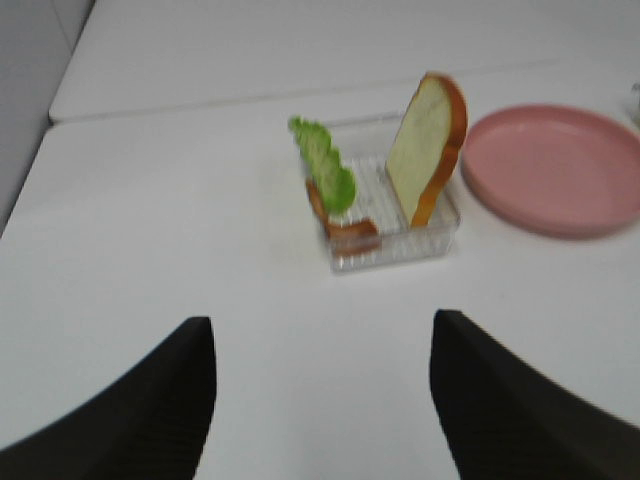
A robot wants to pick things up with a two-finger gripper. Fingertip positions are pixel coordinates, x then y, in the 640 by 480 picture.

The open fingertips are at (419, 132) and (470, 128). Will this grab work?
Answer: Yes

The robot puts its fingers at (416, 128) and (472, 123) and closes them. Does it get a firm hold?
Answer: Yes

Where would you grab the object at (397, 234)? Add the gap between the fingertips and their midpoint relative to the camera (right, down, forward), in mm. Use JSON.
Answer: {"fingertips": [[299, 195], [361, 183]], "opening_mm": 71, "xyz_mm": [14, -32, 548]}

